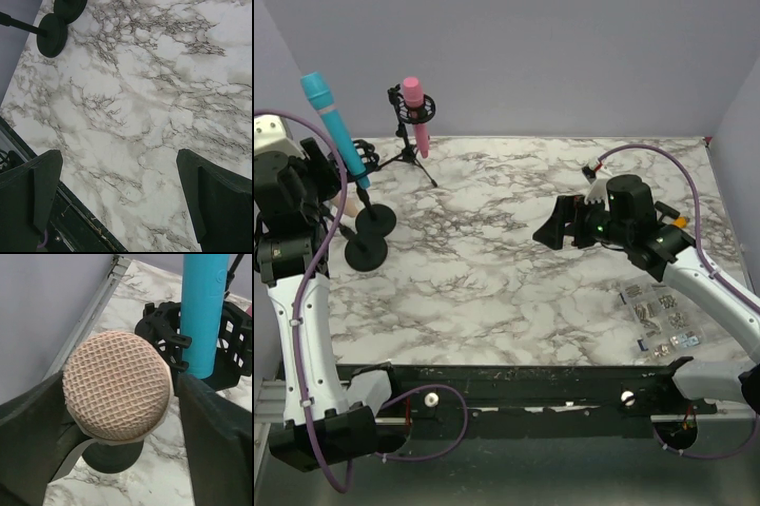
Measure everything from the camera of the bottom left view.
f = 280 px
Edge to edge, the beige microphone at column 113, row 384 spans 4.9 cm.
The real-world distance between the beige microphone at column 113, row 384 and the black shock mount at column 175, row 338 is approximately 9.1 cm.
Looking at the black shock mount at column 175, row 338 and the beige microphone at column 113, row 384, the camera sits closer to the beige microphone.
